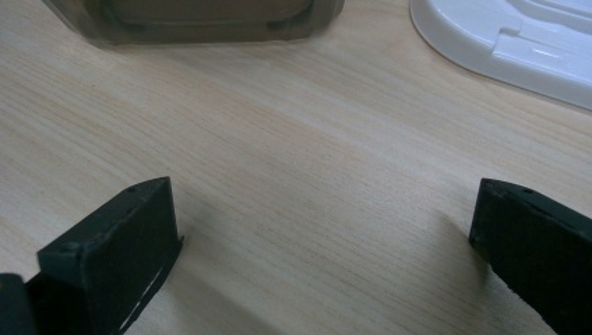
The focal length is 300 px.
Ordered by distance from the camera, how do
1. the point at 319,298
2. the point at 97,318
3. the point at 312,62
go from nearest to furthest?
the point at 97,318
the point at 319,298
the point at 312,62

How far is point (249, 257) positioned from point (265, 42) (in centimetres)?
9.6

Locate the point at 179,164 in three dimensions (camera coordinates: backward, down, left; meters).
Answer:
(-0.109, -0.001, 0.042)

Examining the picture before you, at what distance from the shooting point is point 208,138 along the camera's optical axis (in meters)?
0.114

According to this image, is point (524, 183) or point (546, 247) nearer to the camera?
point (546, 247)

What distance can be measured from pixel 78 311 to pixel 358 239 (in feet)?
0.238

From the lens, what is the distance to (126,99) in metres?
0.123

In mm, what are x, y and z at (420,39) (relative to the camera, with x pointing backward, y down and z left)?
(-138, -58, -58)

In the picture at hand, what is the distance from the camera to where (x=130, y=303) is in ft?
0.205

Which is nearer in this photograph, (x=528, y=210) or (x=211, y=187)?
(x=528, y=210)

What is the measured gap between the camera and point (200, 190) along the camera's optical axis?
105mm

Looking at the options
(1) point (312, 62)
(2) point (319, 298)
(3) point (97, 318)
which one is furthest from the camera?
(1) point (312, 62)

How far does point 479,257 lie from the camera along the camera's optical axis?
0.307 feet

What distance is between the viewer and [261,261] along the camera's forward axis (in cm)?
9.3

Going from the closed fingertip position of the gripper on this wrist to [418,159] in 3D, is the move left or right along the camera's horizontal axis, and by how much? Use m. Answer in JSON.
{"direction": "right", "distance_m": 0.036}

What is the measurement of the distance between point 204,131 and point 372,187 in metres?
0.065

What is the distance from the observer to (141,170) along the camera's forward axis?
0.108 m

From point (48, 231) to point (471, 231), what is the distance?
136 millimetres

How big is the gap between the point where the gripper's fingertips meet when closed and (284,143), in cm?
2.0

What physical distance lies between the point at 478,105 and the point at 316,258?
9.0 cm

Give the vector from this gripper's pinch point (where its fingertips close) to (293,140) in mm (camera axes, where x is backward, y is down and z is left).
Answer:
(-1, -17, 9)

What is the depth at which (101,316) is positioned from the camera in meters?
0.054

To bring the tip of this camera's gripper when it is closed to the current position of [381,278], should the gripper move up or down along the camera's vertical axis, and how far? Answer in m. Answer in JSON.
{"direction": "down", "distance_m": 0.027}

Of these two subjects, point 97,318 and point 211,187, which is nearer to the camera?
point 97,318

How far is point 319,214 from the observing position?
10.0 centimetres

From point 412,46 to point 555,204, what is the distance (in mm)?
93

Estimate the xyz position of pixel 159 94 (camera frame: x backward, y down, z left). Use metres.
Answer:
(-0.125, -0.030, 0.056)
